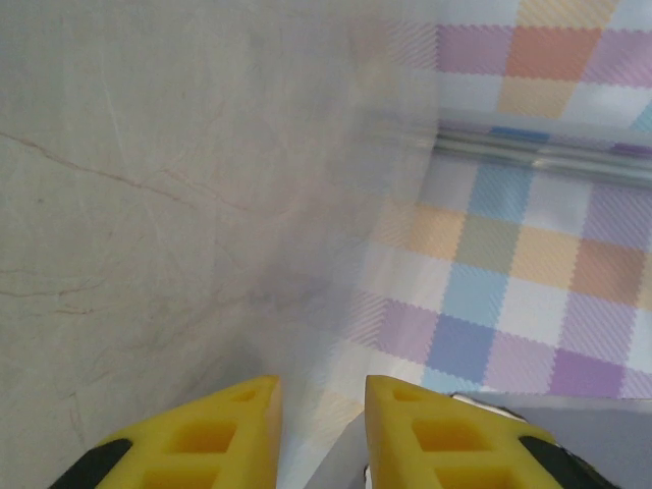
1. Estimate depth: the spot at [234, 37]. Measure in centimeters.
Approximately 13.4 cm.
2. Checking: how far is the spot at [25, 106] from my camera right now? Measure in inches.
Estimated at 3.1 in.
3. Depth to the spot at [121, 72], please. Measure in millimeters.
The camera is 98 mm from the spot at [121, 72].
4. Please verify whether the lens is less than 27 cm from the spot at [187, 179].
yes
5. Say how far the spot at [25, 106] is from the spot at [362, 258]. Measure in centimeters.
It's about 31.5 cm.
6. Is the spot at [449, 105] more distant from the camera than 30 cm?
yes
